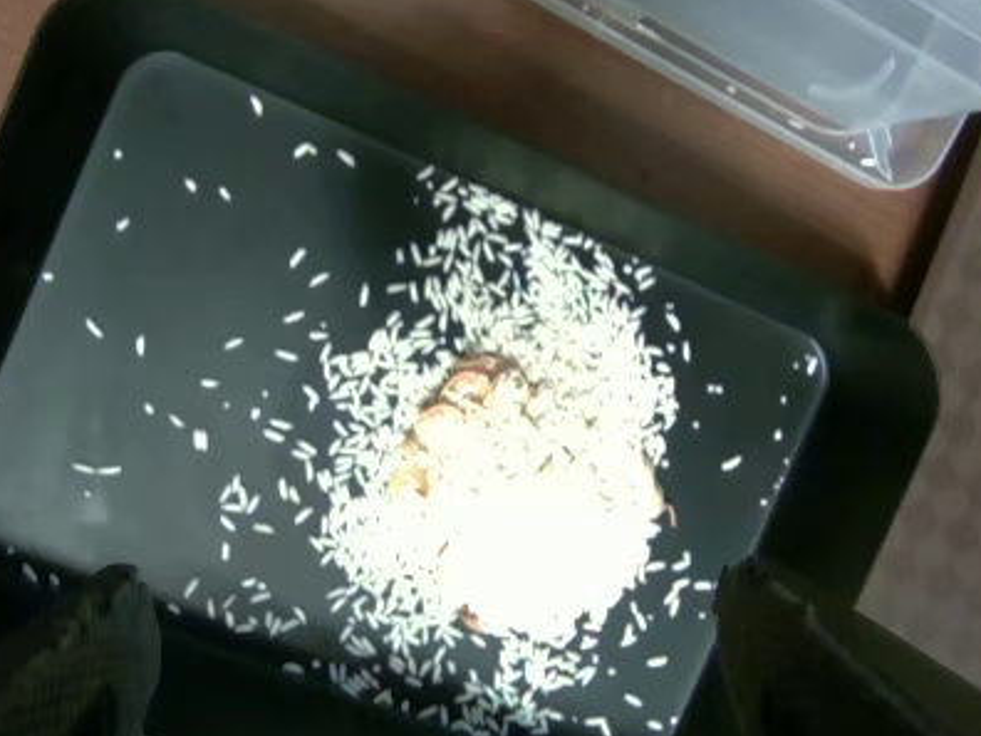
Input: The black tray seen at (144, 68) is the target. How far do I shift sideways and vertically to align (metres)?
Output: Left: 0.084 meters and up: 0.034 meters
Input: How far ahead of the fingertips, along the approach axis, is the black tray seen at (144, 68) (metres)?
Output: Roughly 0.176 meters
